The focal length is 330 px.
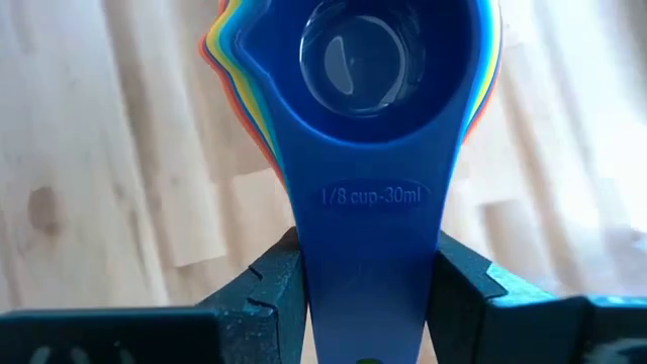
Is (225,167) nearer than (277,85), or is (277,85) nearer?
(277,85)

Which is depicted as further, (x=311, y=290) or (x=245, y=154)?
(x=245, y=154)

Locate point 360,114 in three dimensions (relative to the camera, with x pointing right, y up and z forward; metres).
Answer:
(0.009, 0.019, 0.093)

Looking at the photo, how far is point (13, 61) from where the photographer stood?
0.722ft

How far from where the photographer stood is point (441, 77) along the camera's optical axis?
0.084 m

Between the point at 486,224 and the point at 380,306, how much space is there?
0.571ft

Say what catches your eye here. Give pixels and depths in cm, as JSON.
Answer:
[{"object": "stacked flat handles", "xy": [369, 238], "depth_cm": 8.6}]

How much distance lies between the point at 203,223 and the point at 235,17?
16.8 centimetres

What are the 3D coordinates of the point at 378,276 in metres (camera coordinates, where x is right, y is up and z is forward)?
(0.014, -0.026, 0.090)

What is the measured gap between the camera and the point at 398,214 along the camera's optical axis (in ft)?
0.276

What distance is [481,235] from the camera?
0.235 meters

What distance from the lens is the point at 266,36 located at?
84 millimetres

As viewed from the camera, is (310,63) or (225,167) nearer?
(310,63)

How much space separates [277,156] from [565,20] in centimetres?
28.5

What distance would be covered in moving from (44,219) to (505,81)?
338 mm

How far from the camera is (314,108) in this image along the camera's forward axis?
89 mm

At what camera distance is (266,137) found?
0.284 feet

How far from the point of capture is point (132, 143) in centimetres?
22.2
